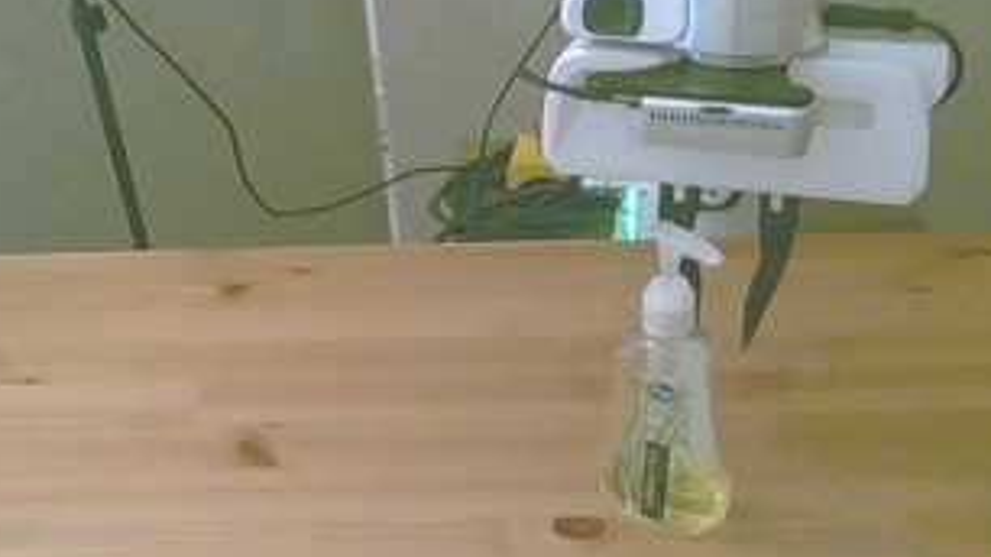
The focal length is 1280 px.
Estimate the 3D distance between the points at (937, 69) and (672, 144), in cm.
13.3
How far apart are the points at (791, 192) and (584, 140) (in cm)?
11.1
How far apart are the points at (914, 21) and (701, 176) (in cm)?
12.8
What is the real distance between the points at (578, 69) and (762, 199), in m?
0.117
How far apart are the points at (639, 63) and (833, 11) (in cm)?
9.6
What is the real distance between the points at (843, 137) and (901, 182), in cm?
3.7
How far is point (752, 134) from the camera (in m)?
0.642
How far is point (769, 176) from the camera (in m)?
0.650
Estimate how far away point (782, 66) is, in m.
0.622
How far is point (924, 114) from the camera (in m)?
0.613
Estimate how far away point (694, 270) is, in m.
0.696
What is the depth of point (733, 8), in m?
0.589
